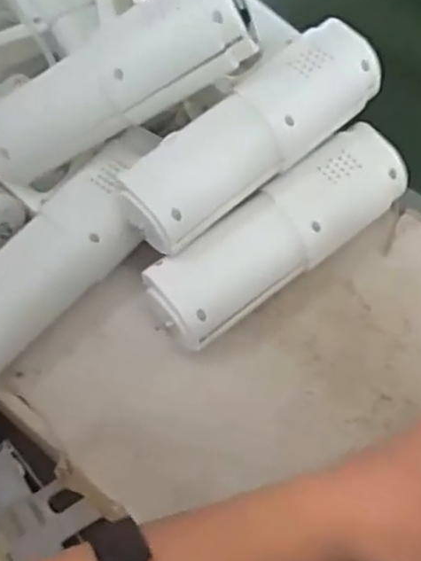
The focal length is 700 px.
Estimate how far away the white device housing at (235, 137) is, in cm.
49.7
